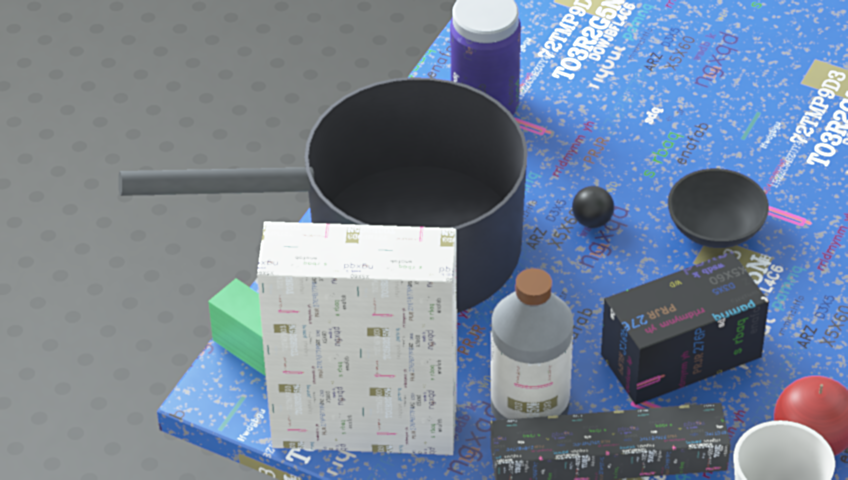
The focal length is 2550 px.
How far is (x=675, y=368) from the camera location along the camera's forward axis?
87.62 inches

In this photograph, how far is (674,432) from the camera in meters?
2.171

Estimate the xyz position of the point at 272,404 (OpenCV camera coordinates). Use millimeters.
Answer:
(-128, 139, 2166)

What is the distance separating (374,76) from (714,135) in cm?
101.3

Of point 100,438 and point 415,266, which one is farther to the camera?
point 100,438

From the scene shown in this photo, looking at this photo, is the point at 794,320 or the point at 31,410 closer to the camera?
the point at 794,320

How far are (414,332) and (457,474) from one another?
16.5 cm

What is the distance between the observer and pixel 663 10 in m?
2.590

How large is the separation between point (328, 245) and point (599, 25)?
0.609m

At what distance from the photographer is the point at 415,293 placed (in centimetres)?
205.2

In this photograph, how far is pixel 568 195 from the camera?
7.919 ft

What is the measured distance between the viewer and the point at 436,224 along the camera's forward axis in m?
2.384

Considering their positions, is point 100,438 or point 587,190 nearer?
point 587,190

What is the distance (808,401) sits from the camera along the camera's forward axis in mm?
2156

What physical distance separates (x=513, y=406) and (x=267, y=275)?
0.275 m

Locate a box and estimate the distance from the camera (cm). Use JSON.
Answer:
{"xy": [359, 336], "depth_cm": 209.5}

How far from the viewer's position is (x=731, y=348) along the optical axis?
7.357ft

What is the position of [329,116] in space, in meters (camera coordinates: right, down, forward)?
(-0.086, -0.113, 2.334)
